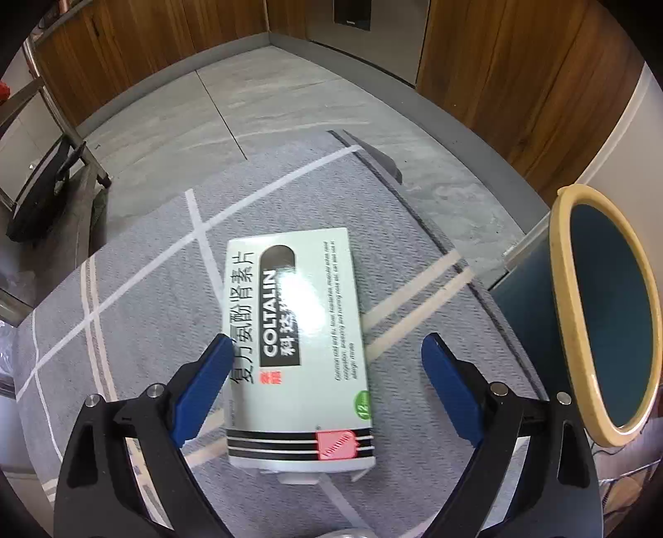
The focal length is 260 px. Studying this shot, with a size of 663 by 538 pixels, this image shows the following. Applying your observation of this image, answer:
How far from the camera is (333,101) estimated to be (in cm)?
62.6

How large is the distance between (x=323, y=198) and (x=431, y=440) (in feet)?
0.544

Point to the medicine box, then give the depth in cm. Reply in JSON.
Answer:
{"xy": [296, 343], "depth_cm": 11.3}

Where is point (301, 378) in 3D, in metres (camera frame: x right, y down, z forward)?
(-0.012, 0.048, 0.107)

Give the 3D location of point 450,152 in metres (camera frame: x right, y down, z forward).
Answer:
(0.302, -0.295, 0.526)

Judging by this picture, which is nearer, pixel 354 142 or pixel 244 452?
pixel 244 452

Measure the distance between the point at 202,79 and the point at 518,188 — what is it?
1.260 metres

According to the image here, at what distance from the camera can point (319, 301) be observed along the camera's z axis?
0.122m

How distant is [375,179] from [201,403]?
0.173 metres

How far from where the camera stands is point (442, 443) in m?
0.105

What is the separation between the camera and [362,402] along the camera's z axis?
0.101 m

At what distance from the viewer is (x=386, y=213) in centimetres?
16.3

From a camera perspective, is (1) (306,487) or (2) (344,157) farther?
(2) (344,157)

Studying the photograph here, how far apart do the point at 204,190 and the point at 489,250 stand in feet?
1.548

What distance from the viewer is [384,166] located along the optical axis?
0.274 meters

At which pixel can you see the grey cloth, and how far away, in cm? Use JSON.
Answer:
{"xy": [136, 290], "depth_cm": 14.6}

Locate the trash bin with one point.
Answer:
[580,331]

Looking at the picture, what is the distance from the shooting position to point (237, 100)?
2.169ft

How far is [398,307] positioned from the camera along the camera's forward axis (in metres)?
0.138

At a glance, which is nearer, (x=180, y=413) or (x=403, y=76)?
(x=180, y=413)
